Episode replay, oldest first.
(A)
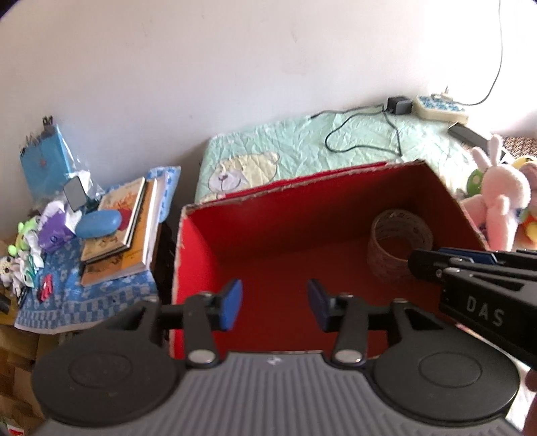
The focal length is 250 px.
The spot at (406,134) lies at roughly twenty inches from the camera.
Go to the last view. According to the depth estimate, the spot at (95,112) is twenty inches from the camera.
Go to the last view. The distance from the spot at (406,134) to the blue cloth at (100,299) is twenty-nine inches.
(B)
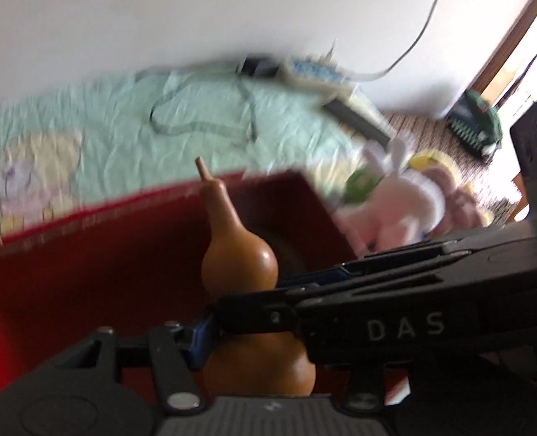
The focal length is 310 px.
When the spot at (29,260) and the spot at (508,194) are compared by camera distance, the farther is the spot at (508,194).
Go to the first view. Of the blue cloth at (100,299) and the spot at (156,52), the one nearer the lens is the blue cloth at (100,299).
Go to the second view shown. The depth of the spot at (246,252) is six inches.
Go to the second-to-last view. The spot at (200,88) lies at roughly twenty-one inches from the camera.
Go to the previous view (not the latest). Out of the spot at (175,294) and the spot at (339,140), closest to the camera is the spot at (175,294).
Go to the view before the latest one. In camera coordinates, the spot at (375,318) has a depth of four inches.
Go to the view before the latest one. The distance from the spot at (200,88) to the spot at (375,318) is twenty-four inches.
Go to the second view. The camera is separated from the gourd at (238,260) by six inches.
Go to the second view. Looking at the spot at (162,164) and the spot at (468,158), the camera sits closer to the spot at (162,164).
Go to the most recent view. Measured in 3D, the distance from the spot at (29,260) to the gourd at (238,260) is six inches.
